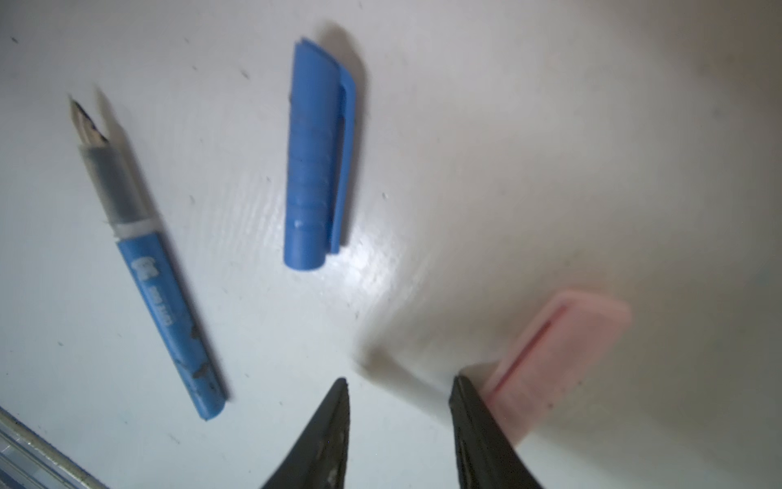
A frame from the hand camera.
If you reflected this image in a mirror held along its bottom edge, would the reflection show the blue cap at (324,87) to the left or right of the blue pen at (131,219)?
right
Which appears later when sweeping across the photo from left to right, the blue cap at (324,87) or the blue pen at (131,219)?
the blue cap
